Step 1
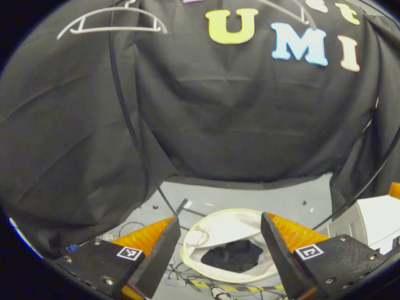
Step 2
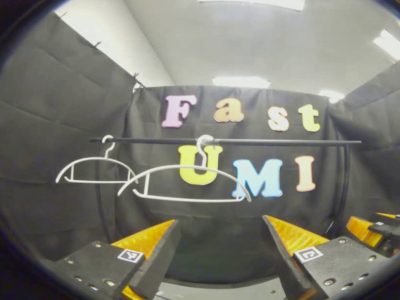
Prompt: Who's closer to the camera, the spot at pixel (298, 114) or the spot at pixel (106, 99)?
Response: spot at pixel (298, 114)

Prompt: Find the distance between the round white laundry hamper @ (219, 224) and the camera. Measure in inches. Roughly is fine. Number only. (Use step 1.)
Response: 26

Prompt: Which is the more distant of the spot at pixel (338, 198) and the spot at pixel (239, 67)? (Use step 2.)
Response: spot at pixel (239, 67)

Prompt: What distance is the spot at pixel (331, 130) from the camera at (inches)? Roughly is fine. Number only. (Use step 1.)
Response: 35

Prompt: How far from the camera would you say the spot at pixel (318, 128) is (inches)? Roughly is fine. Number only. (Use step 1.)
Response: 35

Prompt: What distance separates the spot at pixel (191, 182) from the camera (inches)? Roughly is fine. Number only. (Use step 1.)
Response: 56

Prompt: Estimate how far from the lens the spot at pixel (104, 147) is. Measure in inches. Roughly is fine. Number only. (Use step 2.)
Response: 44

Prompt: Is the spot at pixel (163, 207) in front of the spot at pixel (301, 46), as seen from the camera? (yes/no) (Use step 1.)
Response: No

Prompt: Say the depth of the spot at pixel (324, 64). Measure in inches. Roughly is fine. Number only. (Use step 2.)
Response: 71

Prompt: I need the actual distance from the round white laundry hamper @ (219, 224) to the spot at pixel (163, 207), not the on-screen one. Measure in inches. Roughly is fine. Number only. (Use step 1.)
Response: 28

